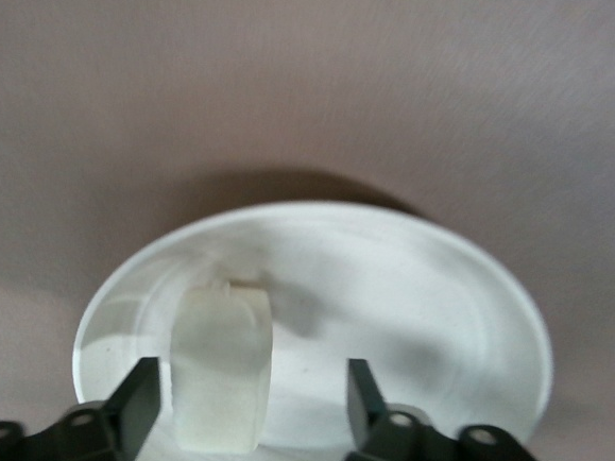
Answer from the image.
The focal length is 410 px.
### Going by the image alone, is the plate located at 413,305 on the right or the left of the pale bun?
Right

### Does the pale bun have a width below 2 cm?
No

